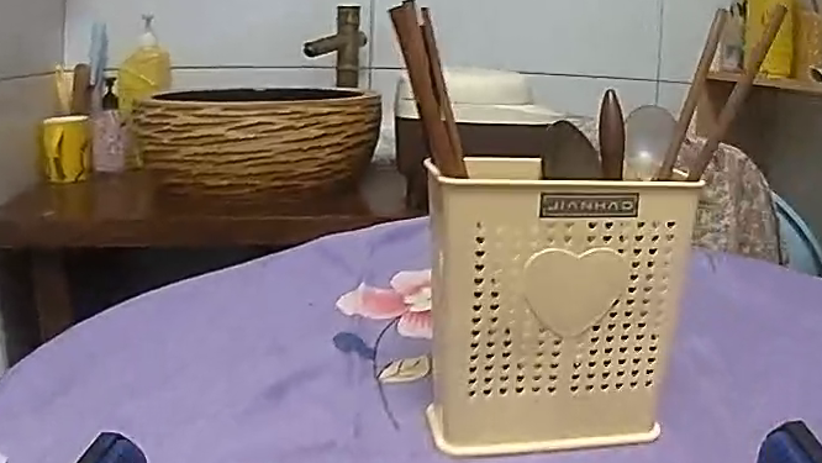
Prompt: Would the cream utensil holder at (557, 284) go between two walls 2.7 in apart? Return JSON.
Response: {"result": false}

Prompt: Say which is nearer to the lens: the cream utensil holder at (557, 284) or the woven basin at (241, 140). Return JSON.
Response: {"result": "cream utensil holder"}

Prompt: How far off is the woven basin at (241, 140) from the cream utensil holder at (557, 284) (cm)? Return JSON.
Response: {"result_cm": 66.6}

